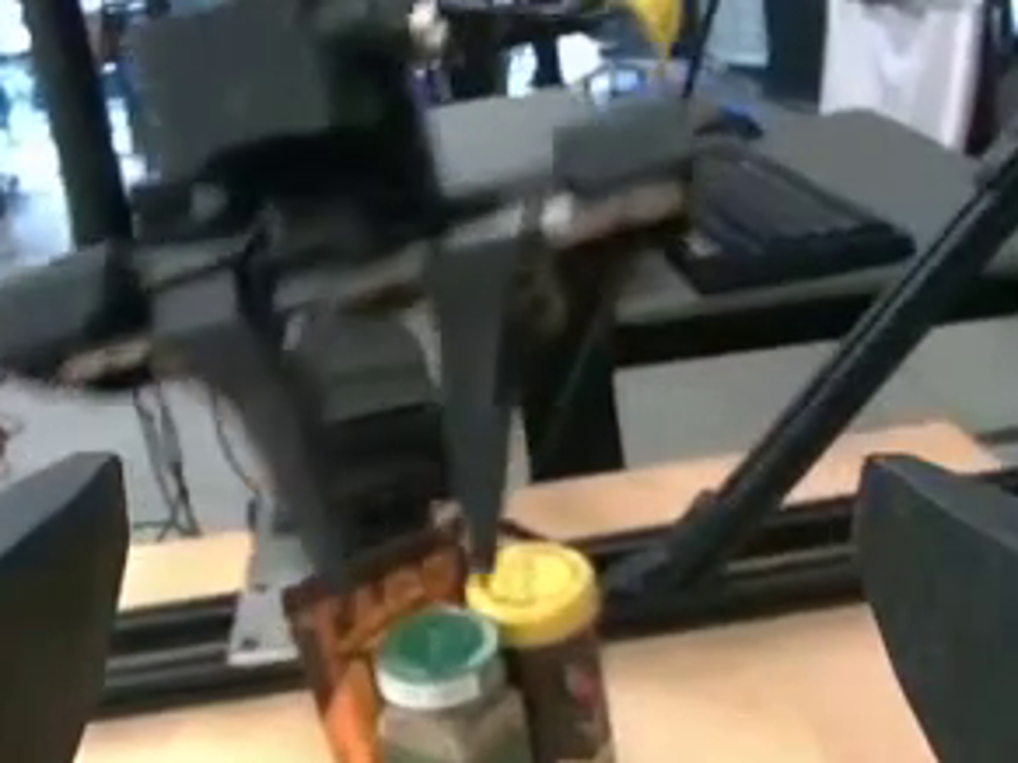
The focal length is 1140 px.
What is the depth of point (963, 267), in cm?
50.5
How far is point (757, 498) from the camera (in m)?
0.536
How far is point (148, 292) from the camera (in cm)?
29.1
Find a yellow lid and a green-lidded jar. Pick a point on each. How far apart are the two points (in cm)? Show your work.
Yellow lid: pixel (536, 593), depth ≈ 41.5 cm
Green-lidded jar: pixel (449, 726), depth ≈ 38.2 cm
Offset across the image ≈ 5.0 cm
Depth offset = 41.5 - 38.2 = 3.3 cm
Distance = sqrt(offset across the image^2 + depth offset^2) = sqrt(5.0^2 + 3.3^2) = 6.0 cm
